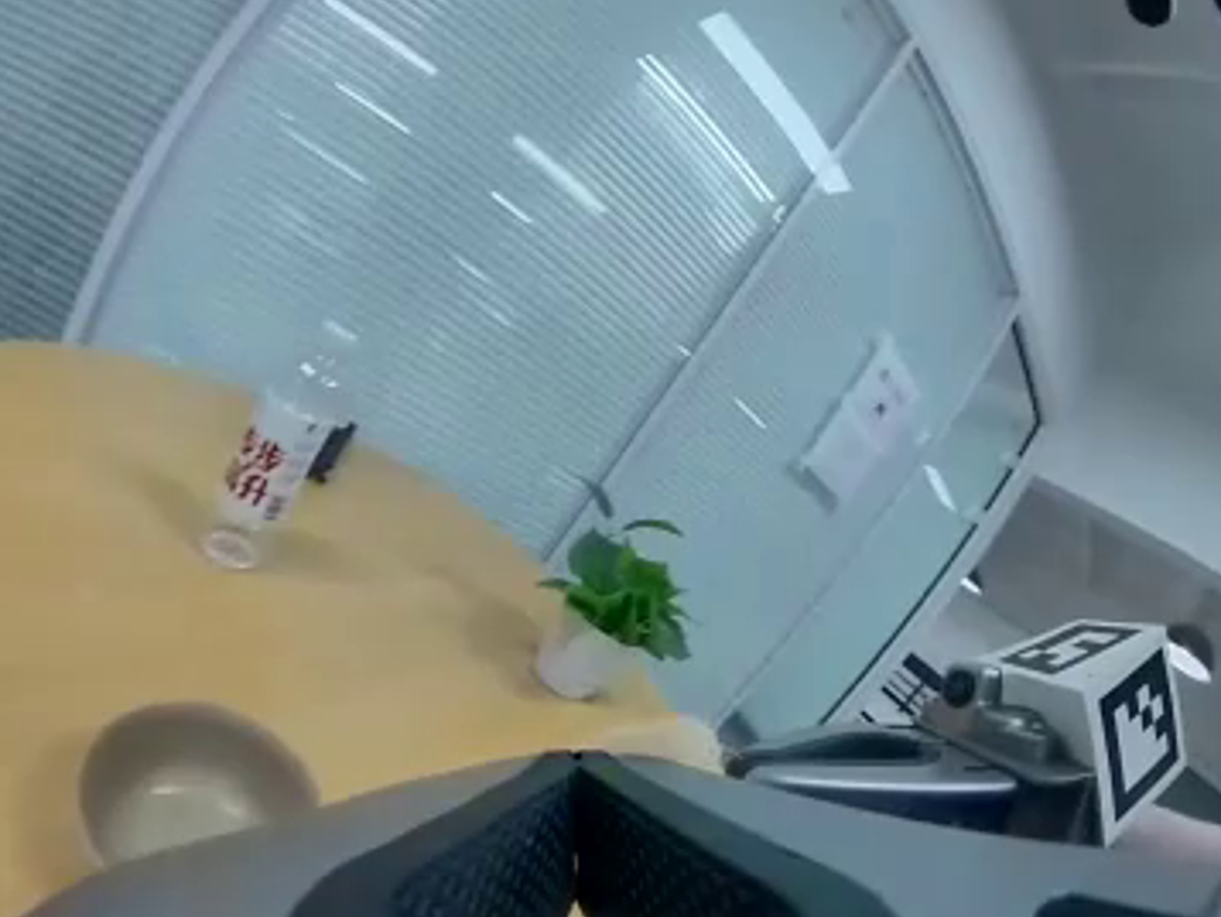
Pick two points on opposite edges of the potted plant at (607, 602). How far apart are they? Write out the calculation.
Real size ≈ 17.0 cm
Opposite edges: (602, 532), (614, 675)
Size in the image = √((614 - 602)² + (675 - 532)²) = 144 px
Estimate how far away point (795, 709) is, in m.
2.005
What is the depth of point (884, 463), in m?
1.521
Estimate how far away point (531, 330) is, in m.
0.998
